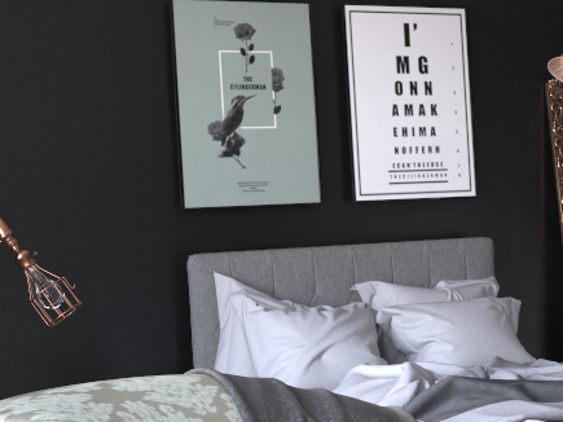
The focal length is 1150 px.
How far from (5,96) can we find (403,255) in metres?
2.21

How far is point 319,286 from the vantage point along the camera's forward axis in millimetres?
5902

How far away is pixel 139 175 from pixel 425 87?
1.71 m

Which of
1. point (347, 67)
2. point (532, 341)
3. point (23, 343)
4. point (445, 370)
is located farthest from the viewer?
point (532, 341)

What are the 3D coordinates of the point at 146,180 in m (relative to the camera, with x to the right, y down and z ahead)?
(-0.67, -0.15, 5.73)

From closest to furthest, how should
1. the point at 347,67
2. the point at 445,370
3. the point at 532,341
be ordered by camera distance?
1. the point at 445,370
2. the point at 347,67
3. the point at 532,341

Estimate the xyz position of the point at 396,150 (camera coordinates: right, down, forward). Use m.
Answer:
(0.63, -0.33, 6.27)

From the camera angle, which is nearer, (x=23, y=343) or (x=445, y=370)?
(x=445, y=370)

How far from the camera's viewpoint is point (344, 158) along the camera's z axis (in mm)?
6195

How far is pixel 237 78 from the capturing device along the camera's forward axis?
233 inches

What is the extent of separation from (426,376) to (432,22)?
2.55 metres

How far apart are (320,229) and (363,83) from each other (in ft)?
2.70

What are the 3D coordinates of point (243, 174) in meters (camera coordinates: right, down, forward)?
(-0.19, -0.19, 5.90)

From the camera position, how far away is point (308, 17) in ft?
20.0

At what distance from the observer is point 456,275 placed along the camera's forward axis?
6.24 m

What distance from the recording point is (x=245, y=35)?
5941 millimetres

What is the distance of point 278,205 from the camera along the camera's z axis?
5.96m

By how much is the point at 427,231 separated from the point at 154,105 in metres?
1.70

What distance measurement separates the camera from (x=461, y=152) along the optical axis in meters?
6.44

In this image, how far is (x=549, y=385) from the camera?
406 cm

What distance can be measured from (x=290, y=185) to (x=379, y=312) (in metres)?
0.84

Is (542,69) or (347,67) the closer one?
(347,67)
